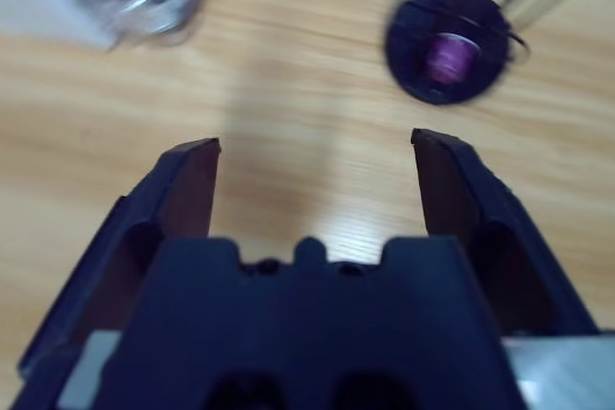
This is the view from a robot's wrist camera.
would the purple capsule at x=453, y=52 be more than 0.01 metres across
yes
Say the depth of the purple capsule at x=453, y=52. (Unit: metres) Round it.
0.26
